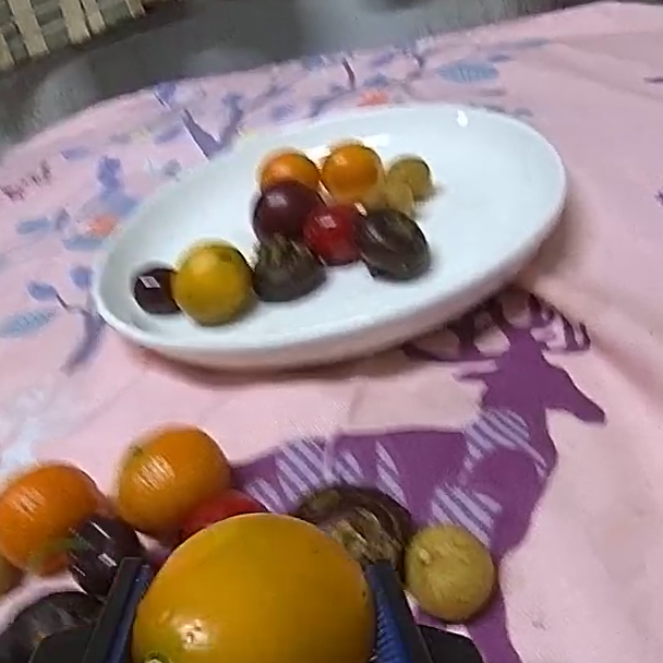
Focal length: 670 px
When the yellow fruit located at (215,282) and the smooth yellow-orange fruit located at (257,617) are compared by camera distance, the farther is the yellow fruit.
The real width of the yellow fruit located at (215,282) is roughly 3.8 centimetres.
The breadth of the dark round fruit located at (392,243) is about 3.2 centimetres.
The camera's distance to the dark round fruit located at (392,243) comes out to 29.6 centimetres.
